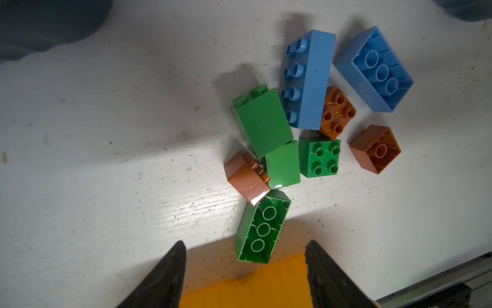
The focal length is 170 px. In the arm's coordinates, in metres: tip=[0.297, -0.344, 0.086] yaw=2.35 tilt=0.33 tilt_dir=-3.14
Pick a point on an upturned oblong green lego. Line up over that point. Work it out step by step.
Upturned oblong green lego: at (262, 229)
Where the gripper would land: (225, 188)
Offset right in the image ≈ 0.032 m
Offset up in the image ≈ -0.034 m
Image right, in the arm's axes = (cos(yaw), sin(yaw)) = (cos(2.35), sin(2.35)) = (-0.703, 0.711)
Image up, in the arm's axes = (-sin(yaw), cos(yaw)) = (-0.711, -0.703)
Move = offset right × image right + offset up × image up = 0.032 × (-0.703, 0.711) + (-0.034) × (-0.711, -0.703) = (0.002, 0.047) m
Goal = tip + move = (0.297, -0.344) + (0.002, 0.047) = (0.299, -0.297) m
Length of the move = √(0.002² + 0.047²) = 0.047 m
Lined up before the move (within 0.02 m)? 0.047 ≥ 0.02, so no
